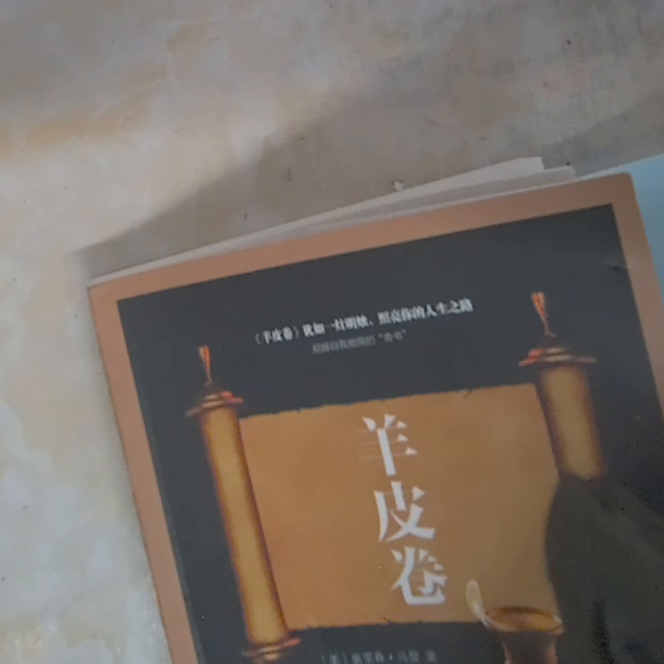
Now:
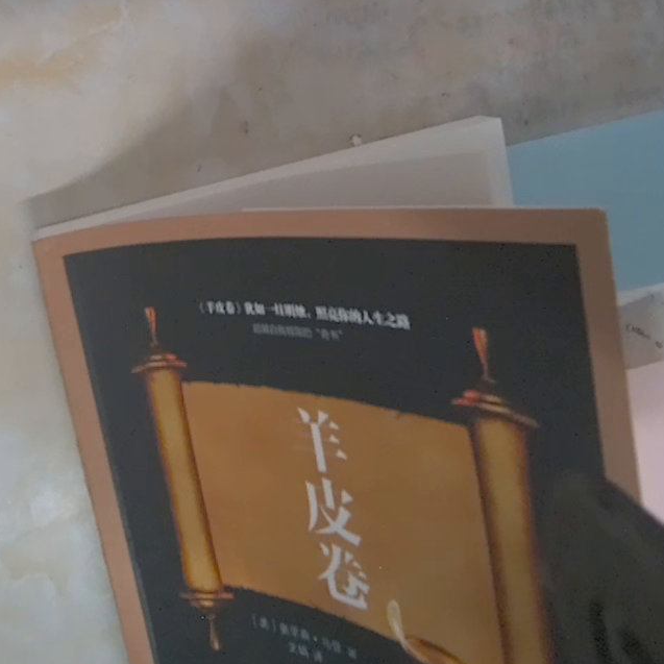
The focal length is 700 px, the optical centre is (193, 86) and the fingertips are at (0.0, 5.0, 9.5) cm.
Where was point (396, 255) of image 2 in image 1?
[453, 248]
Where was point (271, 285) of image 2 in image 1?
[329, 304]
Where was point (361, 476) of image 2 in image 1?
[432, 467]
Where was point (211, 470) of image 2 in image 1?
[272, 506]
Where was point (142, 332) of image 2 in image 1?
[196, 372]
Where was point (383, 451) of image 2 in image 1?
[453, 434]
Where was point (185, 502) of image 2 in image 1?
[245, 548]
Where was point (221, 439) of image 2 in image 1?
[282, 469]
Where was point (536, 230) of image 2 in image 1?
[575, 198]
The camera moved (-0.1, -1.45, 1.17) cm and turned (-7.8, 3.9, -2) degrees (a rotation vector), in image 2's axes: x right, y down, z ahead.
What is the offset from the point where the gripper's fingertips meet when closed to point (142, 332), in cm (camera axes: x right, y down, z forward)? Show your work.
Match in image 1: (196, 372)
Lens distortion: small
Corrected for the turn = (196, 372) rotated by (7.8, -3.9, 2) degrees = (141, 266)
Parallax in y = 266 - 332 = -66 px
Pixels from centre = 266 - 86 = 180 px
Depth = (focal length * move down - pixels from centre * move ahead) / parallax = (700 * (-1.45) - 180 * 1.17) / (-66) = (-1015 - 210.6) / (-66) = -1225.6 / (-66) = 18.6 cm
Right of the camera: about -1.4 cm
Down from the camera: about 6.1 cm
Offset = (right, down, depth) - fingertips = (-1.4, 6.1, 18.6) - (0.0, 5.0, 9.5) = (-1.4, 1.1, 9.1) cm
Between the fingers? no
